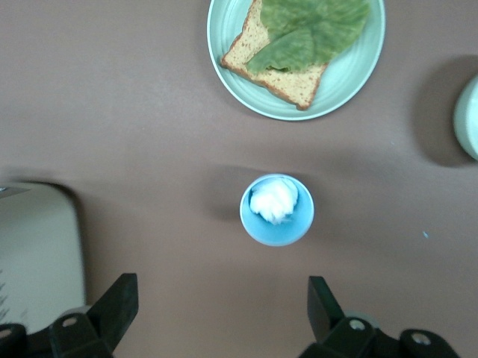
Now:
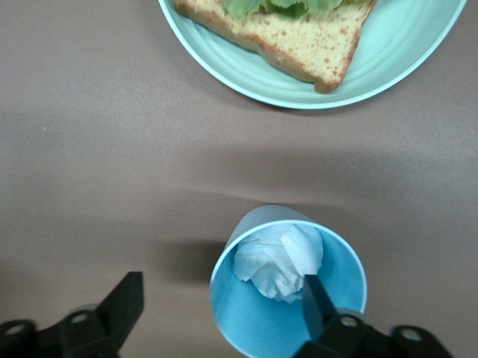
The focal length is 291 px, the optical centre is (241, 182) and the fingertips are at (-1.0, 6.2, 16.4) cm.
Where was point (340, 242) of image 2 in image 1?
[307, 193]
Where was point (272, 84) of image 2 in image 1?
[272, 105]
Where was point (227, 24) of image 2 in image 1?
[248, 75]
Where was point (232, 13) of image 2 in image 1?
[251, 71]
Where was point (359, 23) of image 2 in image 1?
[319, 74]
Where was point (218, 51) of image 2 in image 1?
[243, 86]
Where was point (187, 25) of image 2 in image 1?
[225, 72]
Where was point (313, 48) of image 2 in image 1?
[294, 88]
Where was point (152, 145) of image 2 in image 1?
[204, 138]
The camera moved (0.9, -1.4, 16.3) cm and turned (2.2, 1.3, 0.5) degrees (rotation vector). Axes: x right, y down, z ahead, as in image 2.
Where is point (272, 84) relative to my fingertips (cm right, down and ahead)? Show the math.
In image 1: (272, 105)
Lens distortion: small
Without the rotation = (272, 105) rotated by (-2.2, -1.3, -0.5) degrees = (264, 117)
Shift in y = 117 − 84 = 33 px
Pixels from centre = 117 − 182 = -65 px
Depth = (focal length × move down − pixels from centre × move ahead) / shift = (291 × (-1.4) − (-65) × 16.3) / 33 = (-407.4 − (-1059.5)) / 33 = 652.1 / 33 = 19.8 cm
Right of the camera = (x − centre x) × depth / focal length = (272 − 241) × 19.8 / 291 = 2.1 cm
Down from the camera = (y − centre y) × depth / focal length = (84 − 182) × 19.8 / 291 = -6.7 cm
From the fingertips = (right, down, depth) − fingertips = (2.1, -6.7, 19.8) − (-1.0, 6.2, 16.4) = (3.1, -12.9, 3.4) cm
Between the fingers? no
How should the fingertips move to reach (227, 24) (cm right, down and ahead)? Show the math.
In image 1: (248, 75)
Lens distortion: small
Without the rotation = (248, 75) rotated by (-2.2, -1.3, -0.5) degrees = (240, 88)
Shift in y = 88 − 24 = 64 px
Pixels from centre = 88 − 182 = -94 px
Depth = (focal length × move down − pixels from centre × move ahead) / shift = (291 × (-1.4) − (-94) × 16.3) / 64 = (-407.4 − (-1532.2)) / 64 = 1124.8 / 64 = 17.6 cm
Right of the camera = (x − centre x) × depth / focal length = (227 − 241) × 17.6 / 291 = -0.8 cm
Down from the camera = (y − centre y) × depth / focal length = (24 − 182) × 17.6 / 291 = -9.6 cm
From the fingertips = (right, down, depth) − fingertips = (-0.8, -9.6, 17.6) − (-1.0, 6.2, 16.4) = (0.2, -15.8, 1.2) cm
Between the fingers? no
